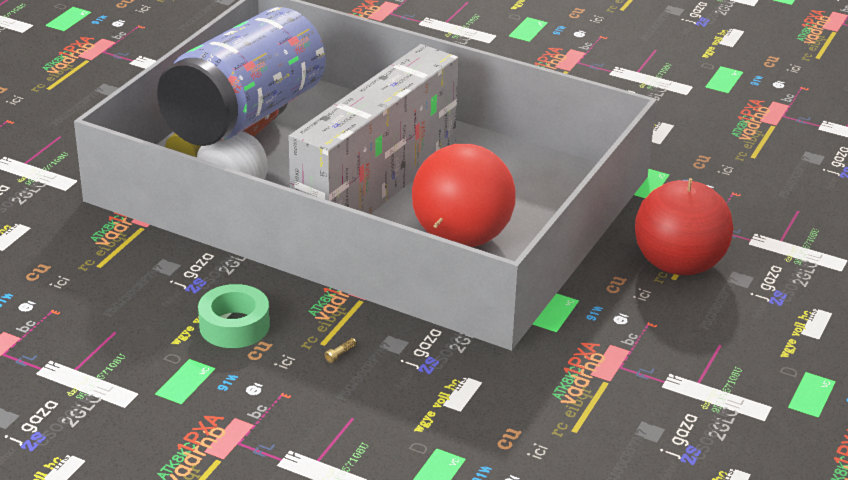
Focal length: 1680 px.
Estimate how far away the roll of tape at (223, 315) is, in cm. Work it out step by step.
Real span ~ 4.9 cm
Opposite edges: (199, 317), (268, 314)
Span in pixels = sqrt((268 - 199)**2 + (317 - 314)**2) = 69 px
Depth = focal length * real span / span in pixels = 1680 * 4.9 / 69 = 119.3 cm
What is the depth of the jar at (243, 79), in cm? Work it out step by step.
Real span ~ 7.2 cm
Opposite edges: (217, 36), (265, 116)
Span in pixels = sqrt((265 - 217)**2 + (116 - 36)**2) = 93 px
Depth = focal length * real span / span in pixels = 1680 * 7.2 / 93 = 130.1 cm
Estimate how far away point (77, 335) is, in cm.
120.1
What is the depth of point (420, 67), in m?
1.343
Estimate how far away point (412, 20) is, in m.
1.600
